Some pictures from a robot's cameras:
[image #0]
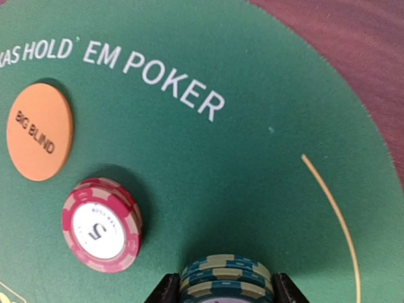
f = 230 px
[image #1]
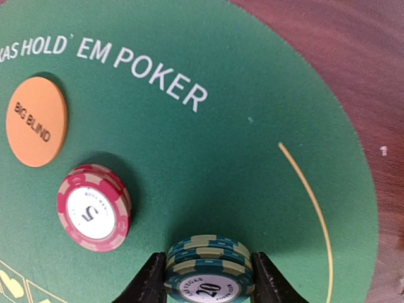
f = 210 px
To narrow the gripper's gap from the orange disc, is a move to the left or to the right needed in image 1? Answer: left
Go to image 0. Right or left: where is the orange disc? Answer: left
